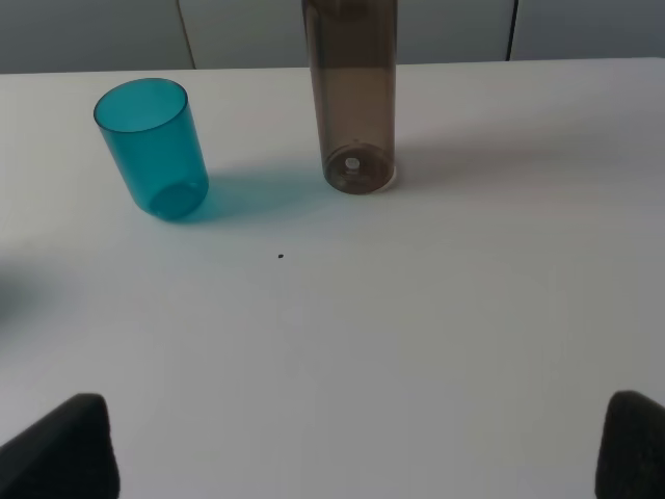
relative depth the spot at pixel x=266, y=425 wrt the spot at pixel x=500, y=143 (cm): -18
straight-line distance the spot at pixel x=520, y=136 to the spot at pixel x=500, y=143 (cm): 2
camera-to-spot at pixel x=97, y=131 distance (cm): 60
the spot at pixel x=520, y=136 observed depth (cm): 58
